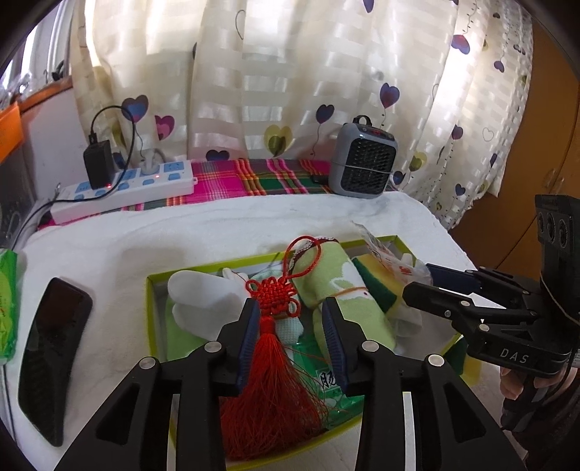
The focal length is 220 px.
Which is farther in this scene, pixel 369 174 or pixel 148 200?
pixel 369 174

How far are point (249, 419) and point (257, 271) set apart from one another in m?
0.120

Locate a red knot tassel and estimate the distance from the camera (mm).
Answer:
(271, 362), 120 mm

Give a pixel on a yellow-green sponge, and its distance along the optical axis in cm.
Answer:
[377,283], 16.9 cm

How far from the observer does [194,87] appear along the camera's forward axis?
0.844 feet

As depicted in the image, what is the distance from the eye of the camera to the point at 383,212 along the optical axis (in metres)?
0.358

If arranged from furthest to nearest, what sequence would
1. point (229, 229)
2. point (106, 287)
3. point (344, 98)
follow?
point (344, 98)
point (229, 229)
point (106, 287)

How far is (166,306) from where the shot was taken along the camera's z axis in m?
0.151

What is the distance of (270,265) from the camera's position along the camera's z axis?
195mm

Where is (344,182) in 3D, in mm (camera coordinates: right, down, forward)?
(93, -108, 358)

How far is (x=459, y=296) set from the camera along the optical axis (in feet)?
0.376

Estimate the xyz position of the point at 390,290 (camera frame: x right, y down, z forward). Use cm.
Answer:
(8.1, 3.5, 16.4)

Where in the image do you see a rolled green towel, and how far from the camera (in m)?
(341,290), 0.157 m

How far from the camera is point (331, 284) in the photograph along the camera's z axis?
160 mm

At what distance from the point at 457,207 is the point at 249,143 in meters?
0.829

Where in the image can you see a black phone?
(50, 347)

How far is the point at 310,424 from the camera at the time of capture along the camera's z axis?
104 millimetres

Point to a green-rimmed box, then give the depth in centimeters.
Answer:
(149, 311), 13.2 centimeters

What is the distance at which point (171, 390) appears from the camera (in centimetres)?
6.1

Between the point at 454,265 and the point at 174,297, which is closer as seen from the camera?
the point at 174,297

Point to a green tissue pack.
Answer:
(7,308)

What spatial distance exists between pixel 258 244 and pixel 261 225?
3.4 cm

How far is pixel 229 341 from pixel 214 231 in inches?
7.32
